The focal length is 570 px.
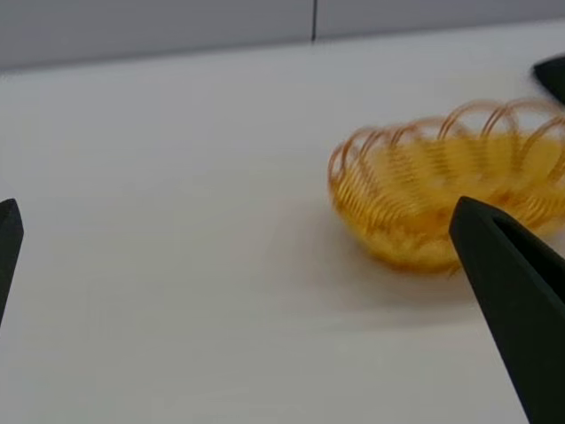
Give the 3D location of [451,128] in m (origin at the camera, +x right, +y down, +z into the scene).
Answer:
(0.115, -0.058, 0.424)

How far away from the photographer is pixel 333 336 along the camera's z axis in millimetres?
316

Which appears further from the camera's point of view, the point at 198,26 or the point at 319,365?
the point at 198,26

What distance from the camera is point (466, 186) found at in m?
0.40

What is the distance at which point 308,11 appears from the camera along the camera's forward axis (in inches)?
24.51

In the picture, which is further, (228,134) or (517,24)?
(517,24)

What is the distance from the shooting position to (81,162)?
453 mm

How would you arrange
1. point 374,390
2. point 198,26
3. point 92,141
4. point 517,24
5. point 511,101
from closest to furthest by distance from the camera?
point 374,390 → point 92,141 → point 511,101 → point 198,26 → point 517,24

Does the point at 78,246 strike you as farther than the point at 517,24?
No

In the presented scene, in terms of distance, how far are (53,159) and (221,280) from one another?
0.680ft

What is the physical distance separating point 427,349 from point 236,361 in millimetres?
100

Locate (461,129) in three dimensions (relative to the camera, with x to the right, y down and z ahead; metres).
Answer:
(0.119, -0.056, 0.412)

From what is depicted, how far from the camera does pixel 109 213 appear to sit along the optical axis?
40.1cm

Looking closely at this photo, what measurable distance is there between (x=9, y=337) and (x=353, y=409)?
0.20m

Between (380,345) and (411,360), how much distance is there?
17 millimetres

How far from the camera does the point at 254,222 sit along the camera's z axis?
393mm

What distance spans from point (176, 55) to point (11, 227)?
0.55 meters

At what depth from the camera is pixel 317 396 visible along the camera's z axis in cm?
28.6

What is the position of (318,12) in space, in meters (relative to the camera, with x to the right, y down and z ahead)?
(0.035, -0.210, 0.628)

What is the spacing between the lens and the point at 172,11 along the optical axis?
592 mm

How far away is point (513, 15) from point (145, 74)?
407mm

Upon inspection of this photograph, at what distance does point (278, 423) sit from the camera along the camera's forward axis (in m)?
0.27

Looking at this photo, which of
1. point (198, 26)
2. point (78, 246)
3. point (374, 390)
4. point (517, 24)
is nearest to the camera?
point (374, 390)
